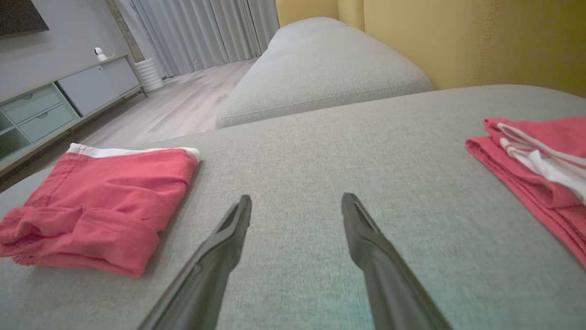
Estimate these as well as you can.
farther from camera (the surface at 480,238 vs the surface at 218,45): the surface at 218,45
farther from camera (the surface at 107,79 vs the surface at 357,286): the surface at 107,79
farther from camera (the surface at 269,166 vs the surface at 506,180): the surface at 269,166
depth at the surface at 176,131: 1.541 metres
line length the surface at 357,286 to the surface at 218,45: 3.876 metres
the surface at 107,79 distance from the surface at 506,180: 2.971 metres
